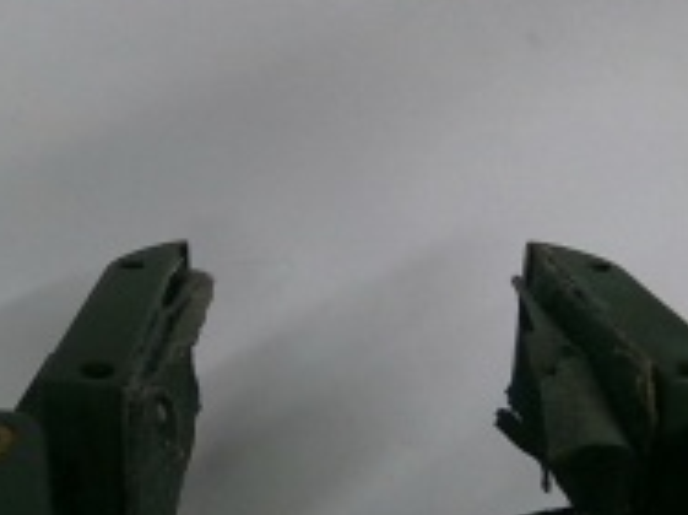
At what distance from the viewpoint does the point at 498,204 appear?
5.79 inches

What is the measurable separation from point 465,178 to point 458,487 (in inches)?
2.15

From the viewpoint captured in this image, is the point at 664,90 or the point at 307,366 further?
the point at 664,90

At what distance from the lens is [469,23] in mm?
159

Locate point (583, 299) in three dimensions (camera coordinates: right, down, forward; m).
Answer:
(0.026, 0.005, 0.090)

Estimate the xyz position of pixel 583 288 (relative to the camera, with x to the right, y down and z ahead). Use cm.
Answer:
(2.6, 0.4, 9.1)

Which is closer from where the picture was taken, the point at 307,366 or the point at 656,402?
the point at 656,402

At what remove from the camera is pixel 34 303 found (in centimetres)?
12.2

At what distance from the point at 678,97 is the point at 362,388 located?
0.296 feet

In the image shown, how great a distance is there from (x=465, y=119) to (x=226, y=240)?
0.052m

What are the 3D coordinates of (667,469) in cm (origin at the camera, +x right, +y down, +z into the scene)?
(2.9, 1.9, 7.4)

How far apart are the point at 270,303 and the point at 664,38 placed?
0.333 feet

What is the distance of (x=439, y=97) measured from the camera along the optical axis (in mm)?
152

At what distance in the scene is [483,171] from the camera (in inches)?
5.85

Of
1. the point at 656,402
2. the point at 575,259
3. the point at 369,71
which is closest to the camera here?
the point at 656,402

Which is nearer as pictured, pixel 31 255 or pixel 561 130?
pixel 31 255

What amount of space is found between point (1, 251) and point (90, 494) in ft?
0.211

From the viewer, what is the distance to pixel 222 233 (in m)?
0.133

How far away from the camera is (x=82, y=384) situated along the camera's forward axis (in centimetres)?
7.0

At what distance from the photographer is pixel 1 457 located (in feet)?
0.215

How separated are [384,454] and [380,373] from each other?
0.013m

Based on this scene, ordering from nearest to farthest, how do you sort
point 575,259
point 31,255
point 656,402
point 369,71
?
1. point 656,402
2. point 575,259
3. point 31,255
4. point 369,71

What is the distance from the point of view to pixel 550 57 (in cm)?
16.1
